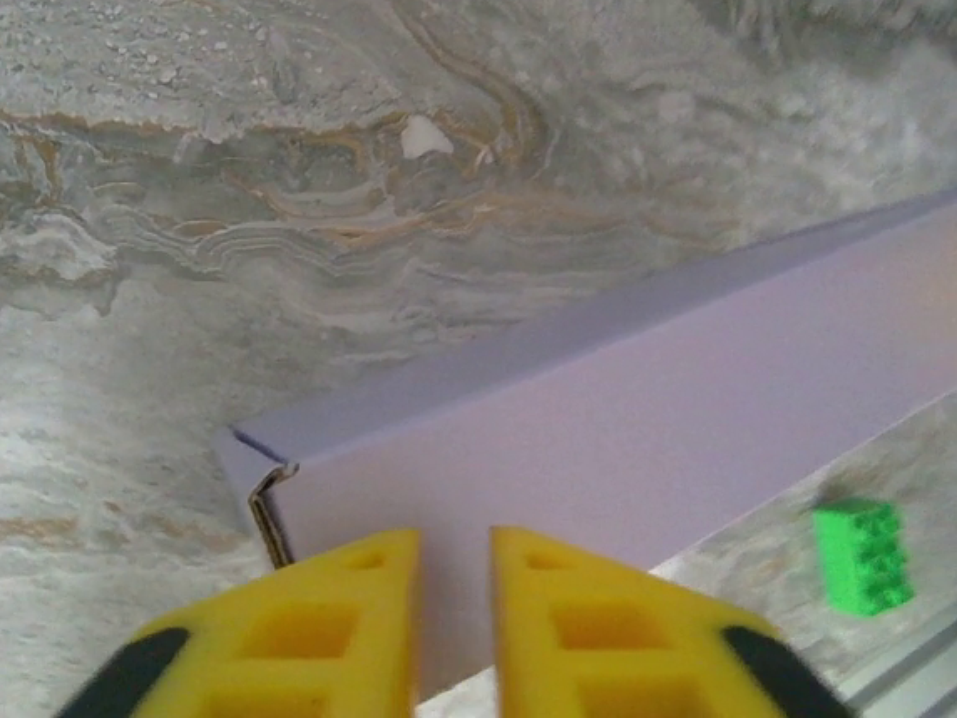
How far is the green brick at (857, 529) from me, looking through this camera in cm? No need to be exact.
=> Approx. 30 cm
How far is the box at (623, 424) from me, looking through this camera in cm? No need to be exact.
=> Approx. 11 cm
